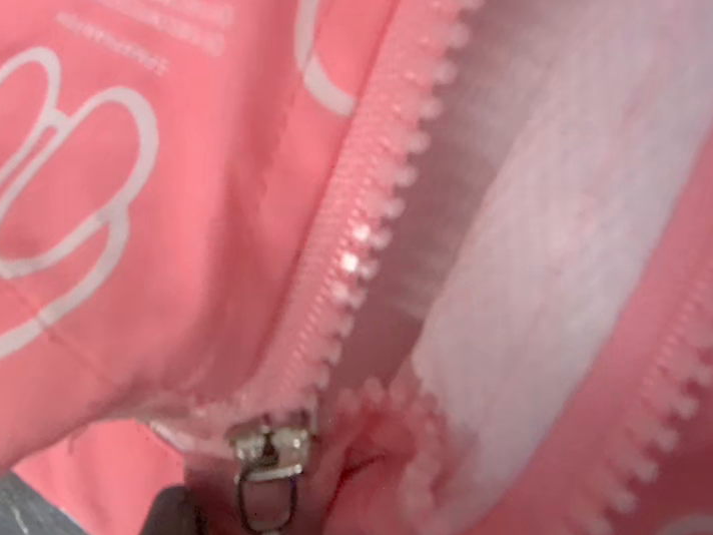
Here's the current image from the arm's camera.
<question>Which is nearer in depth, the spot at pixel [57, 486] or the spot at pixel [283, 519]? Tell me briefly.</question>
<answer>Going with the spot at pixel [283, 519].</answer>
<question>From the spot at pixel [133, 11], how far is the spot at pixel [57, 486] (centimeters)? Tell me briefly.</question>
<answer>I get 8.1 centimeters.</answer>
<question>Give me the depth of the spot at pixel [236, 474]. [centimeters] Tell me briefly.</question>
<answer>Close to 9.5 centimeters.</answer>
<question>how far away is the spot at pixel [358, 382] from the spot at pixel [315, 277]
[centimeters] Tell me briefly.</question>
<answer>~1.6 centimeters</answer>
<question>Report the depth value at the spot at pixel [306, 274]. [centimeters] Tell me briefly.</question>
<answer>I'd estimate 9.3 centimeters.</answer>
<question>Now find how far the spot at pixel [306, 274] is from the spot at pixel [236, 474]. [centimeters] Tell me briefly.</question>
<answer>Around 2.7 centimeters, point to point.</answer>
